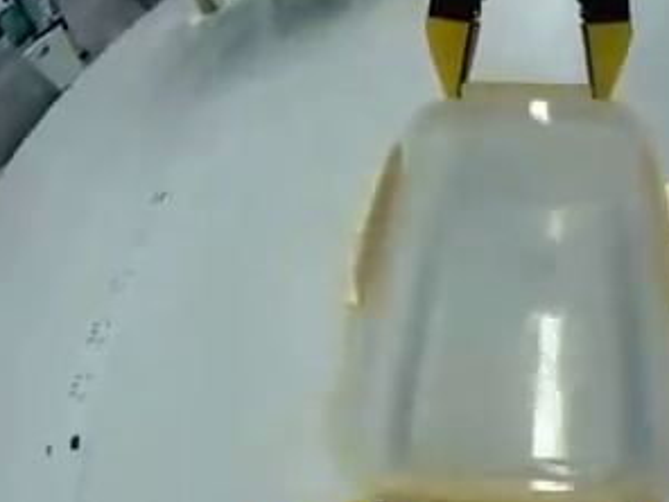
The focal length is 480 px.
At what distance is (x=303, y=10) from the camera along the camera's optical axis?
1.909 feet

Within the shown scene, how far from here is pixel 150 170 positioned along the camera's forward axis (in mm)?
439

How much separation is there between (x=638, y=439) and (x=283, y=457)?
15.8cm

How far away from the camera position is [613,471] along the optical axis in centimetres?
14.4

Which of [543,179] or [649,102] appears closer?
[543,179]

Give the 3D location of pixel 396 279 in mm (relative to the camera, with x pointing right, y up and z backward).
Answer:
(30, -14, -233)

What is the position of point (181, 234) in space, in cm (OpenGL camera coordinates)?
(-11.7, 1.4, -35.0)

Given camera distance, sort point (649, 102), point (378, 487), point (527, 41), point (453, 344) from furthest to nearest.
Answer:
point (527, 41), point (649, 102), point (453, 344), point (378, 487)

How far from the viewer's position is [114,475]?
0.244m

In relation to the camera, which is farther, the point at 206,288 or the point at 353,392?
the point at 206,288

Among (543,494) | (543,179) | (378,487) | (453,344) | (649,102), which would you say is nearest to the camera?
(543,494)

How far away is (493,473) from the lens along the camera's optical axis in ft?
0.534

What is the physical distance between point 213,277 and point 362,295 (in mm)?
117

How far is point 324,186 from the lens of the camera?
32.2cm

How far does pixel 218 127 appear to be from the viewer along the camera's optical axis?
436mm

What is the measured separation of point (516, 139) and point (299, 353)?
0.166 meters

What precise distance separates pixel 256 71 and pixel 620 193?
0.400 metres

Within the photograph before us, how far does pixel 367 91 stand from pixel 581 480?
1.080 ft

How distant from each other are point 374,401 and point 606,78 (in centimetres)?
18.3

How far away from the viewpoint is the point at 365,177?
313mm

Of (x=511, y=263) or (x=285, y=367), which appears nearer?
(x=511, y=263)

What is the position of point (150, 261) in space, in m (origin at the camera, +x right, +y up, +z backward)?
(-0.143, -0.005, -0.347)

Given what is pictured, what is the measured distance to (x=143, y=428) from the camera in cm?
25.6
